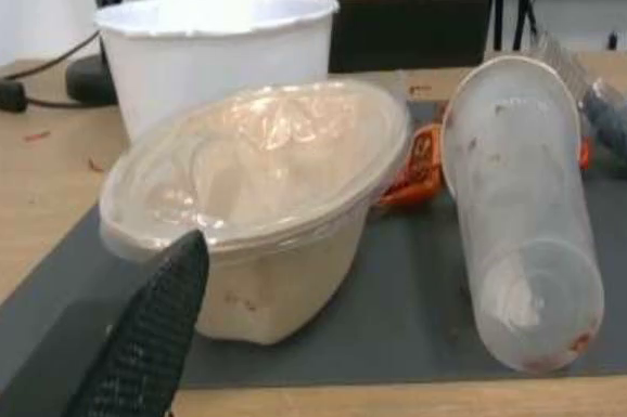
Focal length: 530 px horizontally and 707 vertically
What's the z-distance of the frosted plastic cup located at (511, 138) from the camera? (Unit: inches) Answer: about 10.8 in
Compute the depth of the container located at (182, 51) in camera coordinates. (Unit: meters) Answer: about 0.404 m
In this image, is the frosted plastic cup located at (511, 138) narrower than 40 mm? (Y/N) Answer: N
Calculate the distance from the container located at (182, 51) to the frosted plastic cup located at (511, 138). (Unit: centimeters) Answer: about 26.1 cm
